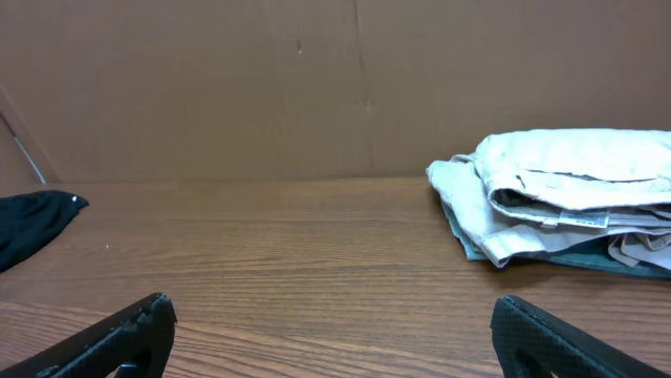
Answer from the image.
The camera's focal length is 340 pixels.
left or right from the gripper to the small white label at [585, 218]	right
the small white label at [585, 218] ahead of fingertips along the gripper's axis (mm)	201
